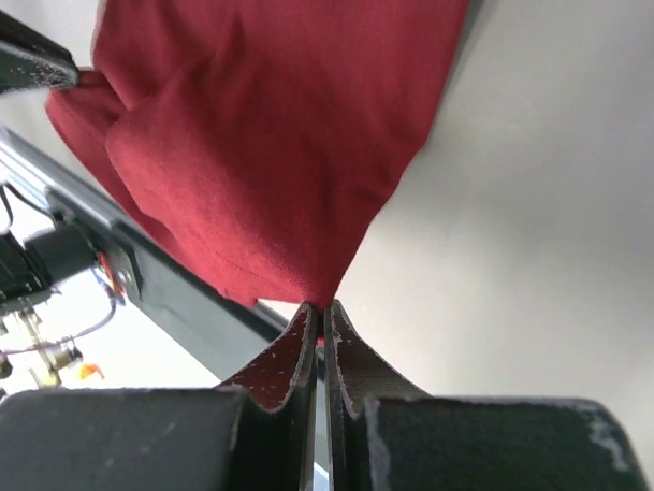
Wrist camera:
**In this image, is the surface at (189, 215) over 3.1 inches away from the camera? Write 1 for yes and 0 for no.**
1

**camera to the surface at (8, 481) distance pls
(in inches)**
About 1.2 inches from the camera.

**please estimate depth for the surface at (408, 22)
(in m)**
Looks like 0.145 metres.

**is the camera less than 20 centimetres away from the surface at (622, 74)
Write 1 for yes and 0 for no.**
1

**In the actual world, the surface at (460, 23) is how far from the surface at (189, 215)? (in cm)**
Just about 12.0 centimetres.

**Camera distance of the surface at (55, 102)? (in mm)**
Maybe 214 millimetres.

